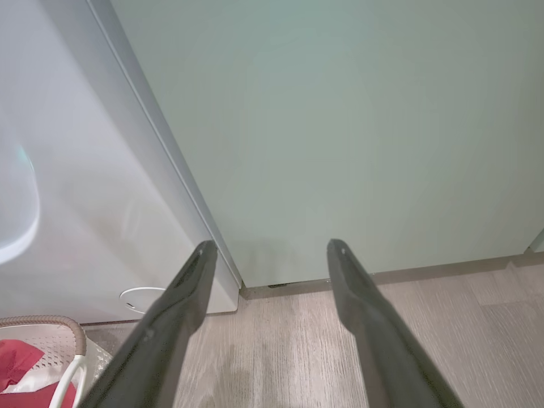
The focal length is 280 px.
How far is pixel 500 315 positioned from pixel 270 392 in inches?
15.21

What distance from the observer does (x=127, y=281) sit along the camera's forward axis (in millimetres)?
385

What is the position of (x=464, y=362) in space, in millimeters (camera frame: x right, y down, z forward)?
(286, 235, 384)

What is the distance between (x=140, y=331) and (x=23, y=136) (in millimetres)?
243

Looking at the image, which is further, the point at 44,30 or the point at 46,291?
the point at 46,291

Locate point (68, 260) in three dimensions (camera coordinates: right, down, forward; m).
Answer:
(-0.260, 0.073, 0.345)

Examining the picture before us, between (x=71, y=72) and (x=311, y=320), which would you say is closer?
(x=71, y=72)

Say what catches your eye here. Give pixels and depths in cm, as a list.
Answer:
- washing machine (77, 170): 24.6 cm

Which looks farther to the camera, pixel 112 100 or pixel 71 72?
pixel 112 100

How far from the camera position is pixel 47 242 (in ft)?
1.04

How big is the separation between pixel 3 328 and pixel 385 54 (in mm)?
603

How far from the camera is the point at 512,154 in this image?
0.27 metres

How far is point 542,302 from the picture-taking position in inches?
16.72

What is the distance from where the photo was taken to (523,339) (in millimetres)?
391

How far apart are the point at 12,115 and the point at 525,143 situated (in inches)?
17.45

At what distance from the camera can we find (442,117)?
0.791 ft

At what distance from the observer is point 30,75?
189mm

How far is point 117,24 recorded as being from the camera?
0.626ft
